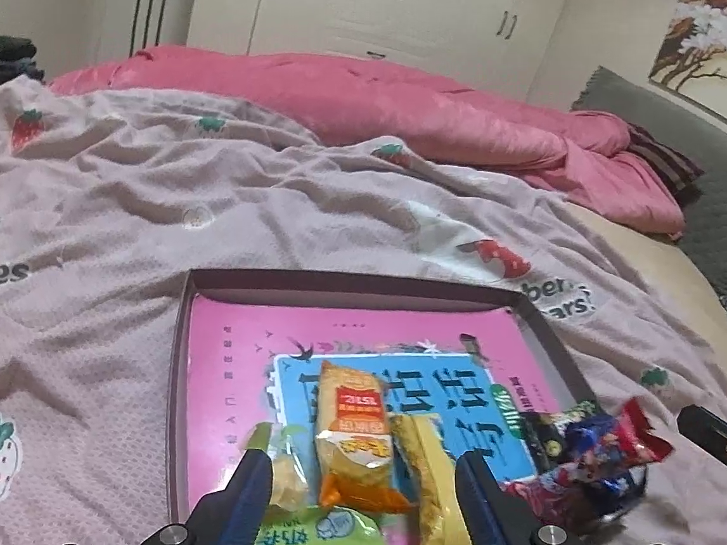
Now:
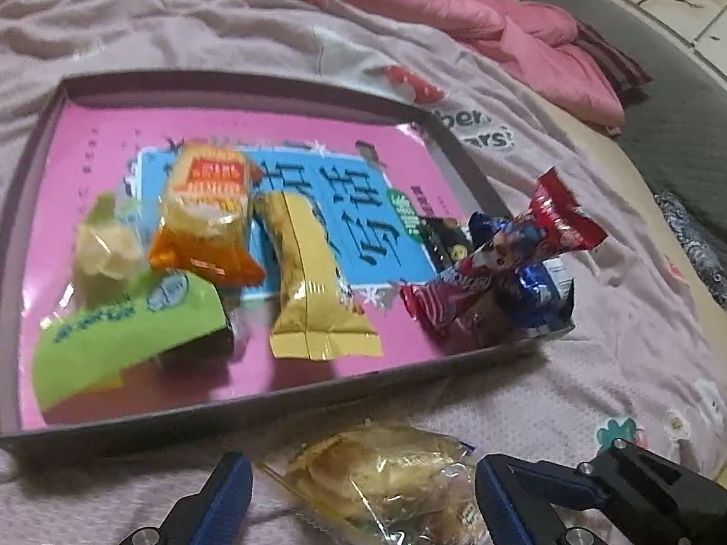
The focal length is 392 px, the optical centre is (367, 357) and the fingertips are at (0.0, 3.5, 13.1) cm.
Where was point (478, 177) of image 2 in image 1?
[566, 359]
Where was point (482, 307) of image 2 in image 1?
[572, 500]
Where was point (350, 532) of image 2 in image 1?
out of view
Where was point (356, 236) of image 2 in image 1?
[469, 442]
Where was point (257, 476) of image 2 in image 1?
out of view
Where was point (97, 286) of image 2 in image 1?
[272, 512]
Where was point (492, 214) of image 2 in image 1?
[580, 402]
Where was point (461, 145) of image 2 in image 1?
[548, 323]
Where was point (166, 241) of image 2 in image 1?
[331, 483]
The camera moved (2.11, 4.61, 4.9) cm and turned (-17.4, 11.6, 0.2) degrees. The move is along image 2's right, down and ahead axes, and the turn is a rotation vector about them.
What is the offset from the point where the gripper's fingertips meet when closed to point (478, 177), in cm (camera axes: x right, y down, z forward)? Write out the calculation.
In image 1: (566, 359)
Lens distortion: too large to triangulate
Depth by eye ≈ 27.5 cm
Right of the camera ≈ 8.7 cm
Down from the camera ≈ -14.1 cm
Offset = (right, down, depth) − fingertips = (8.7, -14.1, 27.5) − (0.0, 3.5, 13.1) = (8.7, -17.6, 14.4) cm
Is that point where the fingertips would close? no
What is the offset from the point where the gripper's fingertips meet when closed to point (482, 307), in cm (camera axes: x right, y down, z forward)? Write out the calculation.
In image 1: (572, 500)
Lens distortion: too large to triangulate
Depth by eye ≈ 20.9 cm
Right of the camera ≈ 6.3 cm
Down from the camera ≈ -2.8 cm
Offset = (right, down, depth) − fingertips = (6.3, -2.8, 20.9) − (0.0, 3.5, 13.1) = (6.3, -6.3, 7.8) cm
Is that point where the fingertips would close? no
